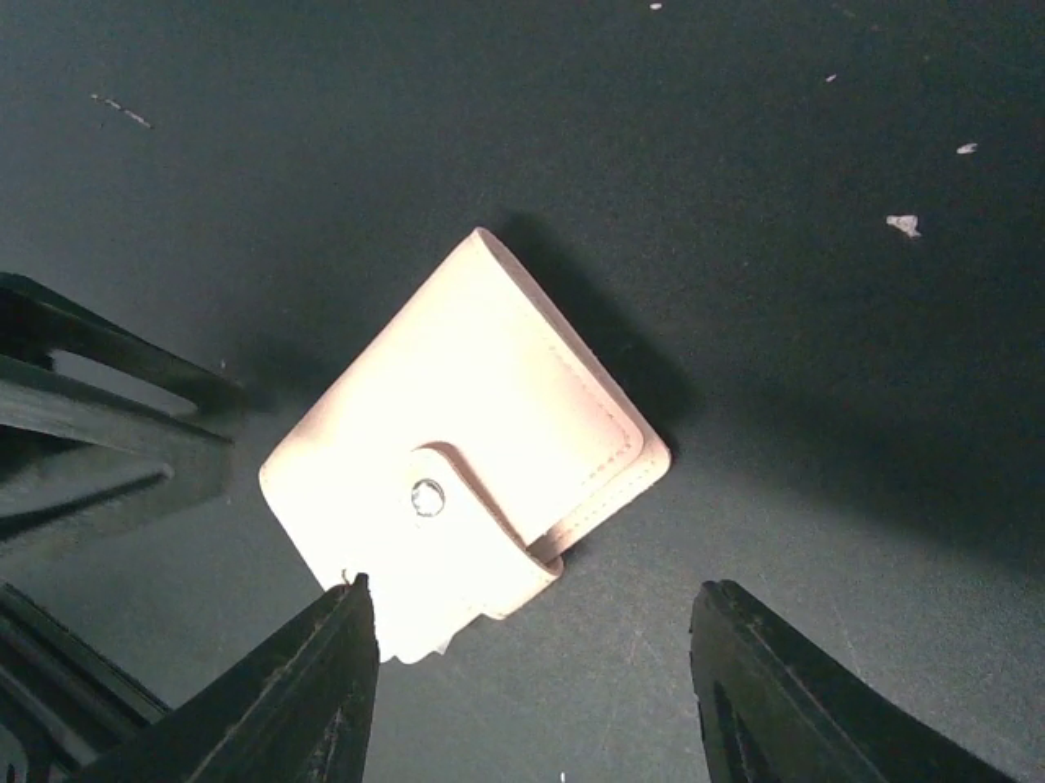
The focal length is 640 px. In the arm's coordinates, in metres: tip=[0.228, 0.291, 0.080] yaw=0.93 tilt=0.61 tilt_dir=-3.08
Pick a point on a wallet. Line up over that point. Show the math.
Wallet: pixel (477, 441)
Spot straight below the gripper: (653, 524)
Offset right in the picture ≈ -0.038 m
Offset up in the picture ≈ 0.022 m
Picture right, in the arm's axes = (cos(yaw), sin(yaw)) = (cos(0.93), sin(0.93)) = (0.598, 0.802)
Picture up, in the arm's axes = (-sin(yaw), cos(yaw)) = (-0.802, 0.598)
Move = offset right × picture right + offset up × picture up = -0.038 × (0.598, 0.802) + 0.022 × (-0.802, 0.598) = (-0.040, -0.017) m
Goal = tip + move = (0.228, 0.291) + (-0.040, -0.017) = (0.188, 0.274) m
Distance to move = √((-0.040)² + (-0.017)²) = 0.043 m
Lined up before the move (within 0.02 m)? 0.043 ≥ 0.02, so no
